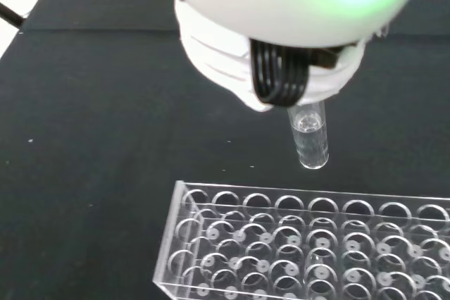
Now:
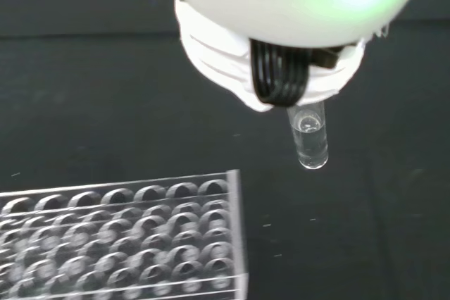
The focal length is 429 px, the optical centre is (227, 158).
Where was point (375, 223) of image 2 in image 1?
out of view
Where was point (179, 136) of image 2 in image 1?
[426, 150]
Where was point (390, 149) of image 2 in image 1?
out of view
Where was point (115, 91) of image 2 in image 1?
[351, 94]
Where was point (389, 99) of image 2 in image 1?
out of view
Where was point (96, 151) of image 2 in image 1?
[332, 154]
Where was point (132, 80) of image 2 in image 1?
[369, 84]
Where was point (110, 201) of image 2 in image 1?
[350, 209]
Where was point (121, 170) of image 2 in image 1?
[360, 178]
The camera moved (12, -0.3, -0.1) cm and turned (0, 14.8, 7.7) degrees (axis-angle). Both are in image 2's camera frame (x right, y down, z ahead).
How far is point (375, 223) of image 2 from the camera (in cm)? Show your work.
Match in image 1: out of view, so can't triangulate
Depth: about 38.3 cm
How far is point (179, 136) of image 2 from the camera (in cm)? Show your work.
Match in image 1: (426, 150)
Lens distortion: small
With the camera's turn undone = (426, 150) rotated by (0, -14.8, -7.7) degrees = (301, 133)
Shift in x = 301 - 179 = 122 px
Pixels from centre = 301 - 227 = 74 px
Depth = (focal length * move right - pixels from centre * move ahead) / shift = (429 * 12 - 74 * (-0.1)) / 122 = (5148 - (-7.4)) / 122 = 5155.4 / 122 = 42.3 cm
